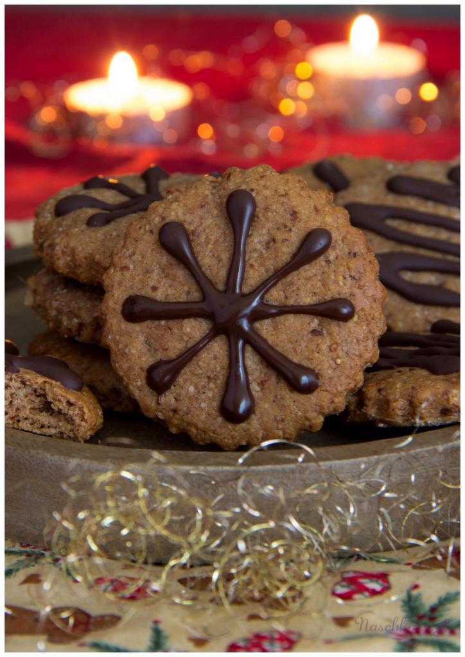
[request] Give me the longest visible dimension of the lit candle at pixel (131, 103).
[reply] 4.2 cm.
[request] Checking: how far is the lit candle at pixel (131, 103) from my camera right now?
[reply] 45.0 cm.
